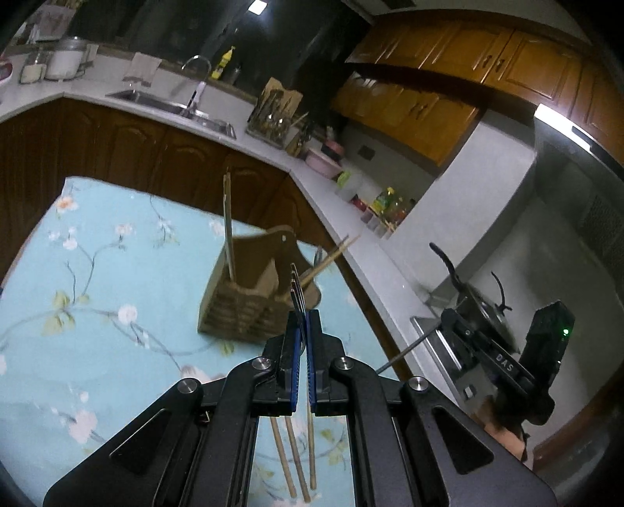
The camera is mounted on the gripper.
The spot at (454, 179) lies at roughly 32 in from the camera.
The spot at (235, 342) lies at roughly 14 in from the camera.
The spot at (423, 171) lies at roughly 48 in from the camera.
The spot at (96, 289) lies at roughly 10 in from the camera.
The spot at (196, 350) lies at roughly 12 in from the camera.
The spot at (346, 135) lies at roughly 73 in from the camera.
